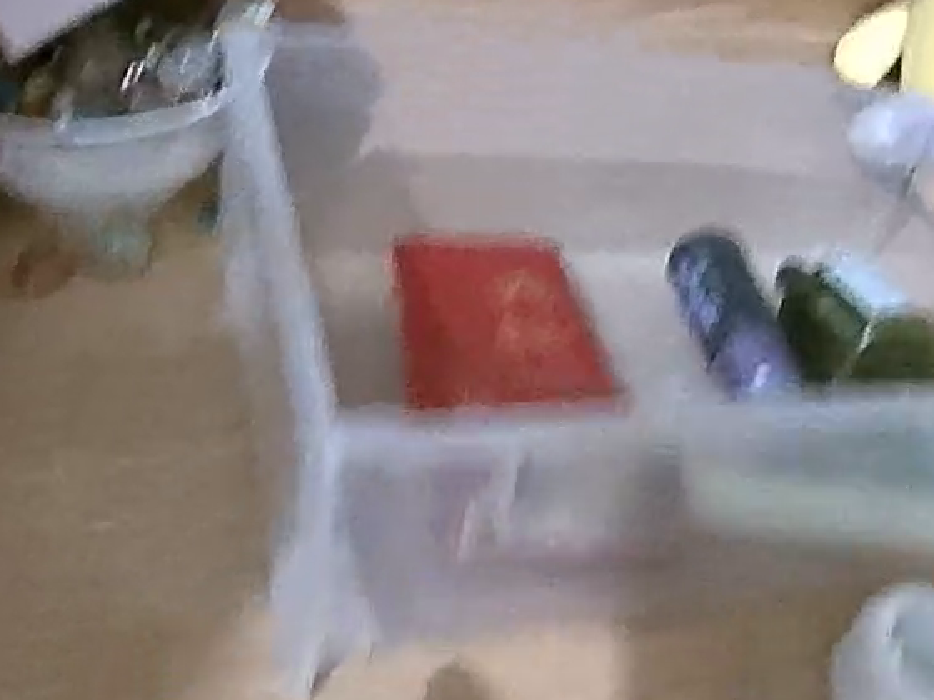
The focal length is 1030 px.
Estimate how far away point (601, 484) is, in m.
0.186
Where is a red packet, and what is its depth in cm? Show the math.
Location: (494, 329)
Edge pixels: (400, 324), (587, 315)
Size in the image = √((587 − 400)² + (324 − 315)²) = 187 px
Real size ≈ 5.4 cm
Depth = focal length × real size ÷ size in the image = 1030 × 5.4 ÷ 187 = 29.7 cm
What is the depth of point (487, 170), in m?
0.309
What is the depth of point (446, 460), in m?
0.167
